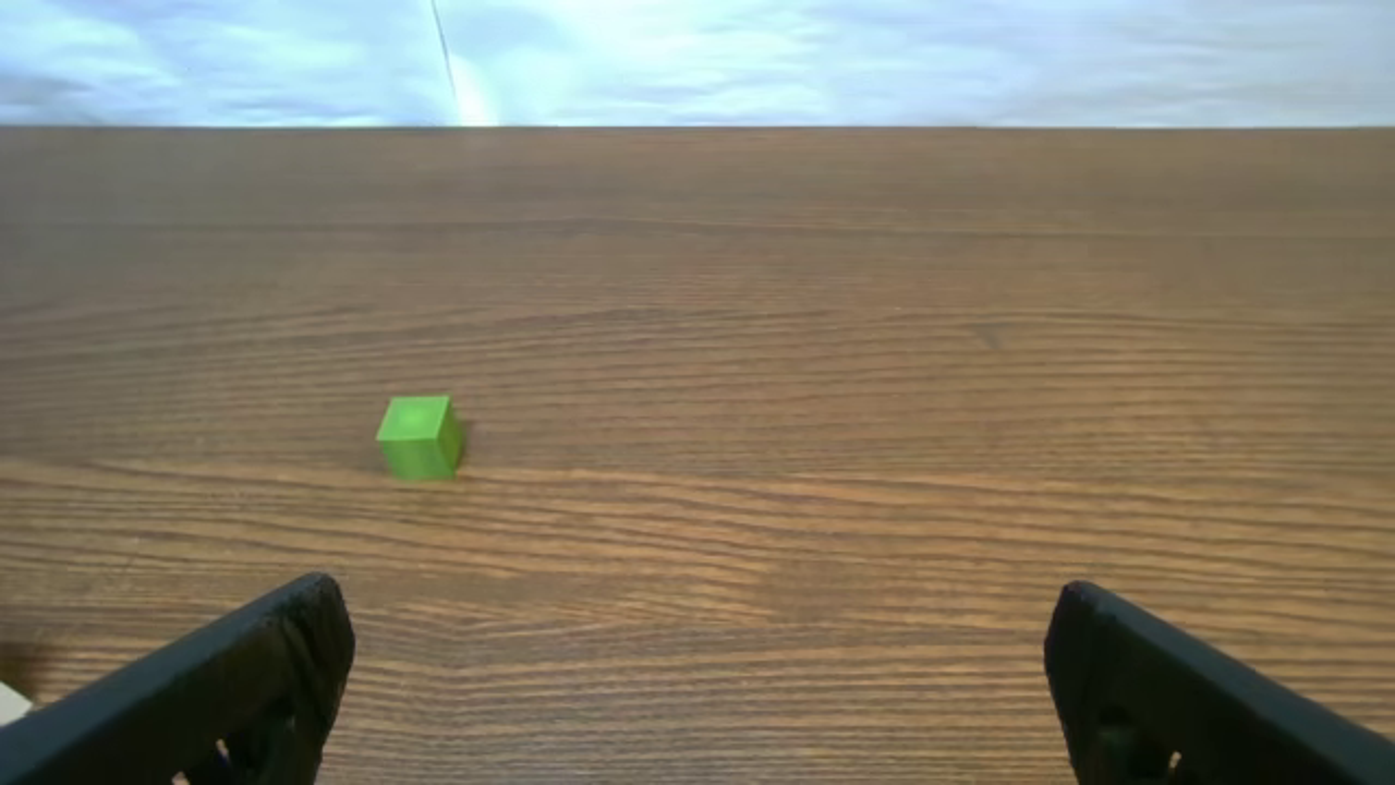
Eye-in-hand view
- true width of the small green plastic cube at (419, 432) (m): 0.036
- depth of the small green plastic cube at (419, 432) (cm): 30.9
